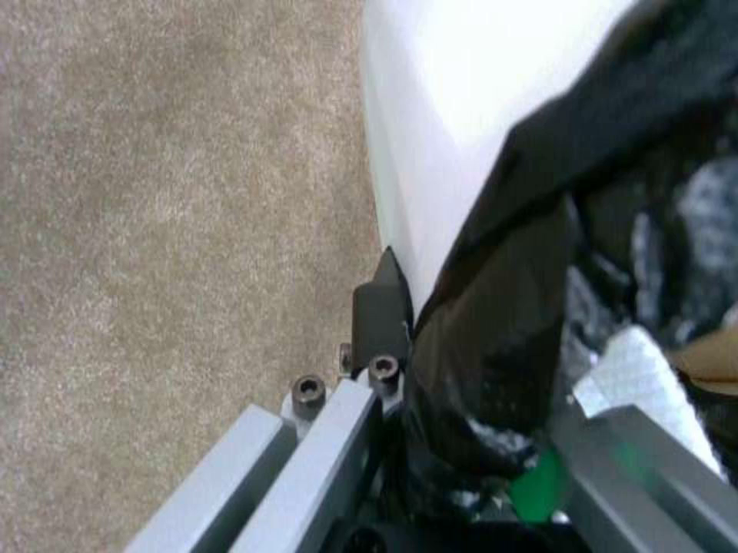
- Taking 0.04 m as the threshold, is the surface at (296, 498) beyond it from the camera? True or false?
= True.
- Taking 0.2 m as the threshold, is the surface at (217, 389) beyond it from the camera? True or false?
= True.
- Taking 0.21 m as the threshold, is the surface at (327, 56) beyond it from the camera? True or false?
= True.
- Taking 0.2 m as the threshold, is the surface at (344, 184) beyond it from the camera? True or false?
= True.
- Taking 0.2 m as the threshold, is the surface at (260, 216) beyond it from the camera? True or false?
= True.
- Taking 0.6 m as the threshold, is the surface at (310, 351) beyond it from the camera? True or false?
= False.
